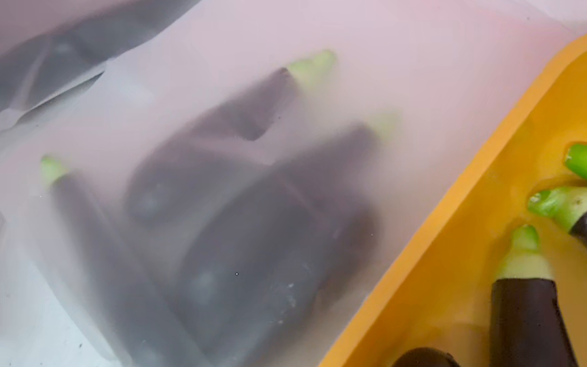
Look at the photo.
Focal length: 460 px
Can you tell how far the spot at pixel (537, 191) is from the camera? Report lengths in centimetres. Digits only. 26.1
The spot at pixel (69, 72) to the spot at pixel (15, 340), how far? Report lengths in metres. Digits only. 0.188
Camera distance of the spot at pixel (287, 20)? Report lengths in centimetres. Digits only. 35.5
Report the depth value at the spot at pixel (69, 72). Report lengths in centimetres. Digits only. 35.4
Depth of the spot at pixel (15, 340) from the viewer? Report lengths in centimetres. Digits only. 28.2
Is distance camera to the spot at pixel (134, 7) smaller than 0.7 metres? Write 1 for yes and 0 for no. 1
